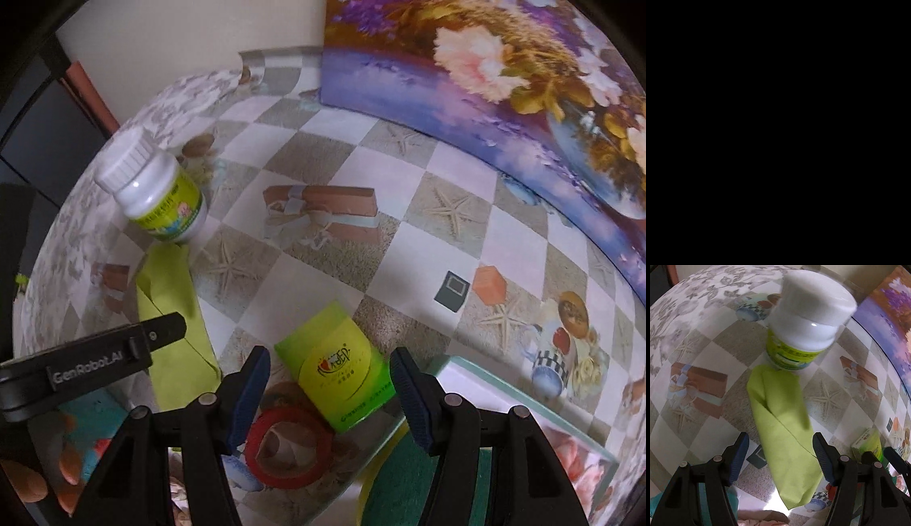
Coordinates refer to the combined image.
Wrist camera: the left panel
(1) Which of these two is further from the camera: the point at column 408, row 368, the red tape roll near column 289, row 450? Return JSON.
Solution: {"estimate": "red tape roll near column 289, row 450"}
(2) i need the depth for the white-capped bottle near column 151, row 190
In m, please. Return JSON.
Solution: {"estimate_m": 0.130}
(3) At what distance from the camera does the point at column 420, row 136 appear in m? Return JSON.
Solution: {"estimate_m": 0.204}
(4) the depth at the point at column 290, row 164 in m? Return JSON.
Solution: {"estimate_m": 0.206}
